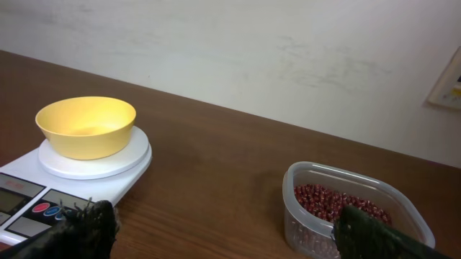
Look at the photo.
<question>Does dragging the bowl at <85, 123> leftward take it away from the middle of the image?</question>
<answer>yes</answer>
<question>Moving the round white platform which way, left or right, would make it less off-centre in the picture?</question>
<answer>right</answer>
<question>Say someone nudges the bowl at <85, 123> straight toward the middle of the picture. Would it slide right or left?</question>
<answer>right</answer>
